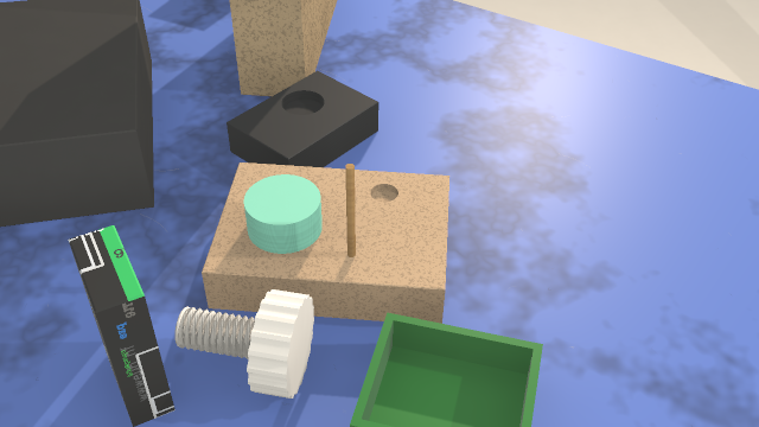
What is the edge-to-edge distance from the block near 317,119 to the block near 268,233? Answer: 1.0 cm
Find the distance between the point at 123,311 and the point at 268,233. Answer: 10.0 cm
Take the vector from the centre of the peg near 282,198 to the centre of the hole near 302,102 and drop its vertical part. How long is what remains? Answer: 12.1 cm
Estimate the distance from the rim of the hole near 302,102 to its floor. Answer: 0.7 cm
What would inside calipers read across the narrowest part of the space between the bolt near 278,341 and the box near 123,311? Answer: 1.0 cm
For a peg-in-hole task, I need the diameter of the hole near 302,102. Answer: 2.8 cm
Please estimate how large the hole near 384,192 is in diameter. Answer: 1.6 cm
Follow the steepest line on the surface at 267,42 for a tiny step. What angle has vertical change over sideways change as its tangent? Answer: 90 deg
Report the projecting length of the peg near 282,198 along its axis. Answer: 2.0 cm
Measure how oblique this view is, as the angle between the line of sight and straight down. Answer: 48 deg
